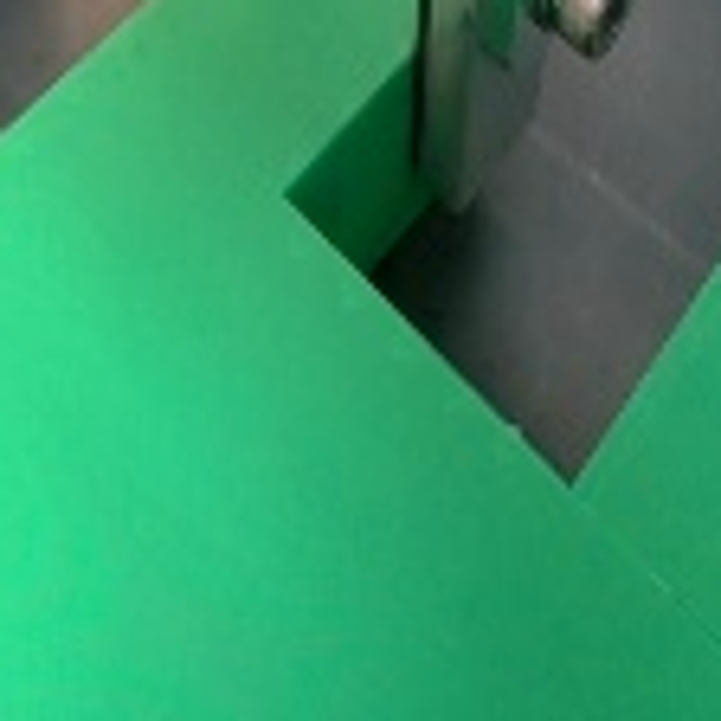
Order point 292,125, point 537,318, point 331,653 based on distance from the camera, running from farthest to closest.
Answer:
point 537,318 > point 292,125 > point 331,653

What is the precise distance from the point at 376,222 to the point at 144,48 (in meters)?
0.037

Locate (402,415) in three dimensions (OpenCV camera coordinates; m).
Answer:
(0.004, 0.004, 0.106)

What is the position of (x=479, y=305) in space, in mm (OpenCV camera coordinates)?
(17, -6, 146)

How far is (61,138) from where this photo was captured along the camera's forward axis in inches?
4.75

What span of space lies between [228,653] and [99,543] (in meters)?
0.016

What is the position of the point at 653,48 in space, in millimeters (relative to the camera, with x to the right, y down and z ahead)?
(49, -39, 167)

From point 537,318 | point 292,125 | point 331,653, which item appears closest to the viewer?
point 331,653

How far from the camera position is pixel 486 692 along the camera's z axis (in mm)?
94

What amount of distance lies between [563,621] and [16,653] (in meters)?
0.052

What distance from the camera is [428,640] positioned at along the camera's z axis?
96 millimetres

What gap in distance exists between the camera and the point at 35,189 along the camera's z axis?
0.117m

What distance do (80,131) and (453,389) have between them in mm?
52

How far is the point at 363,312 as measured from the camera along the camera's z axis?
11.2 cm

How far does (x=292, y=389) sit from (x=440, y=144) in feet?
0.133

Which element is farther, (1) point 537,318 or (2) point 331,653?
(1) point 537,318

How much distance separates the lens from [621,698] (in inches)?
3.71

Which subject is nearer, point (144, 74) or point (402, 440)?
point (402, 440)

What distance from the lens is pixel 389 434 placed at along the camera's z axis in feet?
0.346

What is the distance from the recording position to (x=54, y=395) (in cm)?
10.7

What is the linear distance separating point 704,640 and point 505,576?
0.019 m

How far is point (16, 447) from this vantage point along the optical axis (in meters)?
0.104
